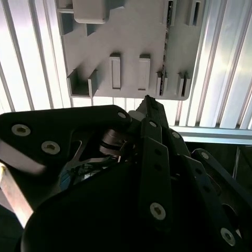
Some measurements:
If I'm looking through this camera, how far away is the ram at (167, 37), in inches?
About 11.7 inches.
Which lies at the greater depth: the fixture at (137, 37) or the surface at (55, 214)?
The fixture at (137, 37).
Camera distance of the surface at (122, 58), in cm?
About 33.3 centimetres.
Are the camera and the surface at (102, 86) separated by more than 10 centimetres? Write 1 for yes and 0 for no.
1
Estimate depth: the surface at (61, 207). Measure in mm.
About 65 millimetres.
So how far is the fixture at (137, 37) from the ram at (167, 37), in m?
About 0.046 metres.
